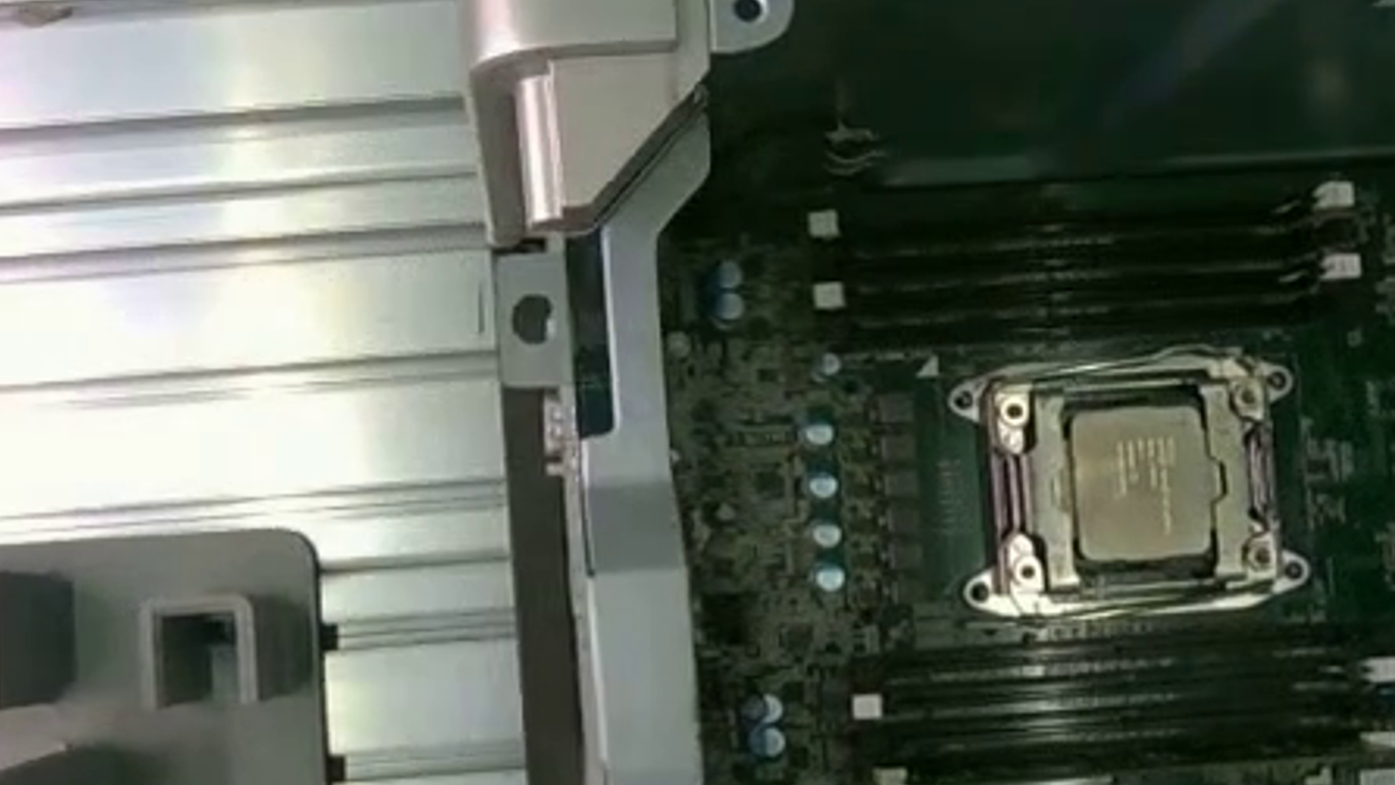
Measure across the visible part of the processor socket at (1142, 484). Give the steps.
Actual size ≈ 8.2 cm
Endpoints: (994, 496), (1271, 474)
Size in pixels = √((1271 - 994)² + (496 - 474)²) = 278 px
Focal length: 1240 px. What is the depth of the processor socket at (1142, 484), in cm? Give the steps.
Distance from the camera = focal length · actual size / size in pixels = 1240 · 8.2 / 278 = 36.6 cm
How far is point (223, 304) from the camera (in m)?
0.38
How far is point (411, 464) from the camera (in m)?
0.38
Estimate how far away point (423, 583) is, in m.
0.37
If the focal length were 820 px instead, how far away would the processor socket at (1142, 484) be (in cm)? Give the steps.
Distance from the camera = focal length · actual size / size in pixels = 820 · 8.2 / 278 = 24.2 cm
